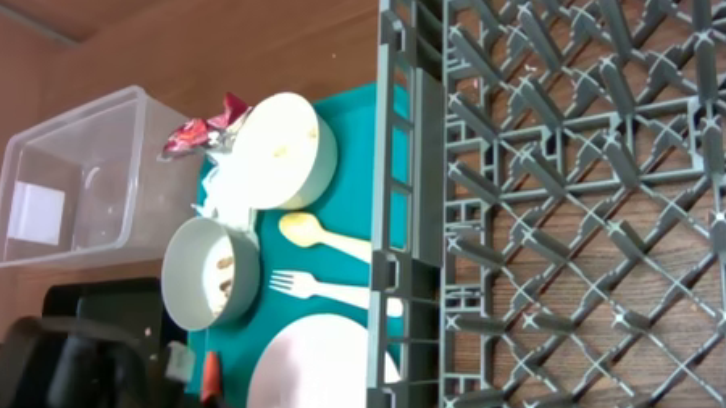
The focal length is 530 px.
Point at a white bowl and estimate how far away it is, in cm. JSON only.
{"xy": [205, 244], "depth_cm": 58.4}
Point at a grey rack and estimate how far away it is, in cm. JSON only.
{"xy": [531, 139], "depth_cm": 41.9}
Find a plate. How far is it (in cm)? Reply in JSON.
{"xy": [305, 402], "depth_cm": 49.8}
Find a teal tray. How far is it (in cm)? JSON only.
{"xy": [241, 339], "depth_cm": 56.1}
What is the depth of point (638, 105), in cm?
37.7
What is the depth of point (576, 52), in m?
0.413
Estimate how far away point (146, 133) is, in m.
0.564
